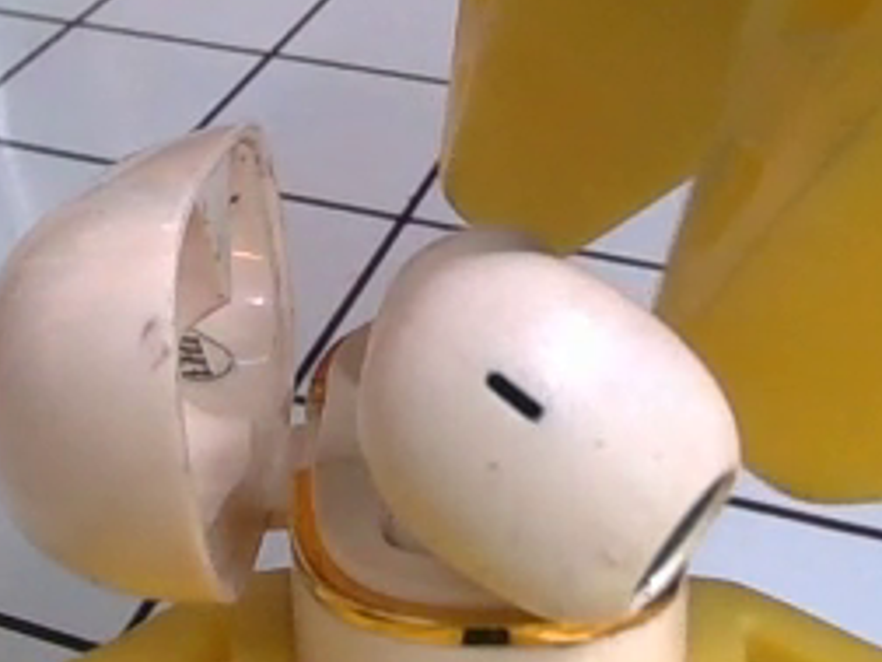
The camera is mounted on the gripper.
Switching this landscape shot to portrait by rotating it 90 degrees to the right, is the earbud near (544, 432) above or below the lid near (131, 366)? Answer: below
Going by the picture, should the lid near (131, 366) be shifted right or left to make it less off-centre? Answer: right
